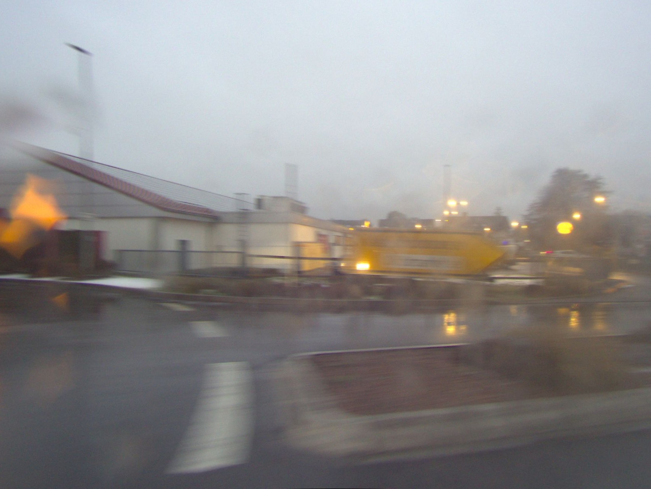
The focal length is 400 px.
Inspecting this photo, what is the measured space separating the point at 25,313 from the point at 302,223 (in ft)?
54.7

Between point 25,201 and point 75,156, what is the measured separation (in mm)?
11826

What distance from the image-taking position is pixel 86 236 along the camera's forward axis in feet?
51.5

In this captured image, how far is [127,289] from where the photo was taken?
12.8 metres

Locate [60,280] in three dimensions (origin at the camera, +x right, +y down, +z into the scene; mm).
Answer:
(-9687, 1287, 14985)

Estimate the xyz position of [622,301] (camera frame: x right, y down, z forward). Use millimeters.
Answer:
(9723, 1790, 12780)

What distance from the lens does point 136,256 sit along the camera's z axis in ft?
73.5

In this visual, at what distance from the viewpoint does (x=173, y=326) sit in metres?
23.6

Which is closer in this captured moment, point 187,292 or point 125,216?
point 187,292

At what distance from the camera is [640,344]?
5.31 meters

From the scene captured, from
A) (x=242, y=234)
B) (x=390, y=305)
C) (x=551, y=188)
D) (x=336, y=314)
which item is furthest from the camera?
(x=242, y=234)

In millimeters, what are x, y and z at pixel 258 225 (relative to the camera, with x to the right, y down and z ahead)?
(-4447, -1209, 27113)

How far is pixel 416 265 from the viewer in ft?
14.2

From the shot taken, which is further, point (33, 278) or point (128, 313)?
point (128, 313)

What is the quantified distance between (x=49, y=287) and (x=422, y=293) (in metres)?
14.4

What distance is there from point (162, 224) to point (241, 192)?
568 cm

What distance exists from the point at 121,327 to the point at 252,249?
891 centimetres

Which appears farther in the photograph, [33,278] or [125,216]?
[125,216]

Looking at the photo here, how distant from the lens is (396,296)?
458 inches

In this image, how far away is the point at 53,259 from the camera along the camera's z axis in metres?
16.4

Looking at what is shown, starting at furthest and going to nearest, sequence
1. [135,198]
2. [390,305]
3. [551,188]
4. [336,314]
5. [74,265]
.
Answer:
1. [135,198]
2. [74,265]
3. [336,314]
4. [390,305]
5. [551,188]

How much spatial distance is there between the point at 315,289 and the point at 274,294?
49.8 inches

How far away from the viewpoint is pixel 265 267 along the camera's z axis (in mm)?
24022
